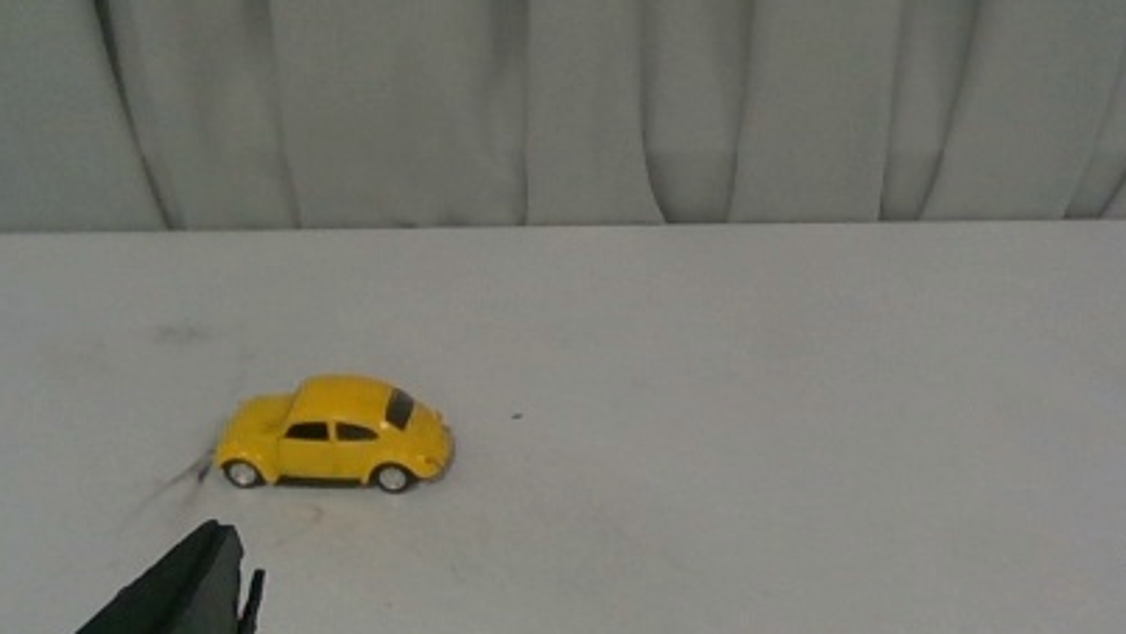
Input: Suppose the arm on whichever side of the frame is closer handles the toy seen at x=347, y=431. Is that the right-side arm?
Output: no
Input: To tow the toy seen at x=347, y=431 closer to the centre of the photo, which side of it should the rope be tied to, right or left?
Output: right
